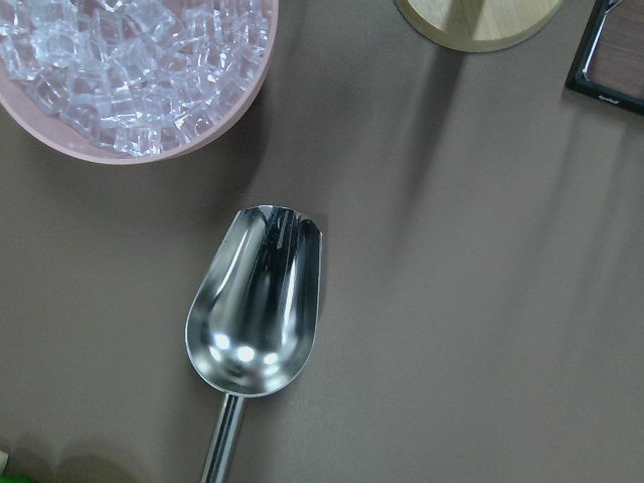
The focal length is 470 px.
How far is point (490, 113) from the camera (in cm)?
38.1
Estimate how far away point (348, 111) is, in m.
0.39
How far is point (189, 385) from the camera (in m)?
0.40
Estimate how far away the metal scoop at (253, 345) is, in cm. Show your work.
Real size ≈ 9.6 cm
Opposite edges: (185, 336), (309, 354)
Size in pixels = sqrt((309 - 185)^2 + (354 - 336)^2) = 125 px
Distance from the camera = focal length * real size / size in pixels = 470 * 9.6 / 125 = 36.1 cm
